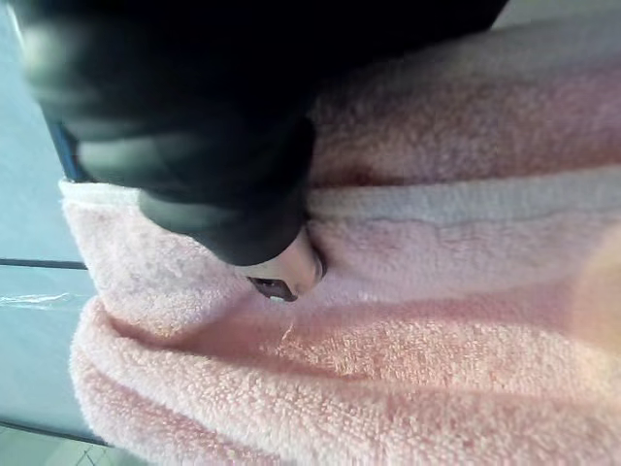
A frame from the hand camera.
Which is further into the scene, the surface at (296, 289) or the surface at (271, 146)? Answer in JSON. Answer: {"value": "surface at (296, 289)"}
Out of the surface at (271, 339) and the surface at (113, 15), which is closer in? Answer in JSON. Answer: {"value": "surface at (113, 15)"}
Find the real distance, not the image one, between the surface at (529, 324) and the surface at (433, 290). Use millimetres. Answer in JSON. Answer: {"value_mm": 35}
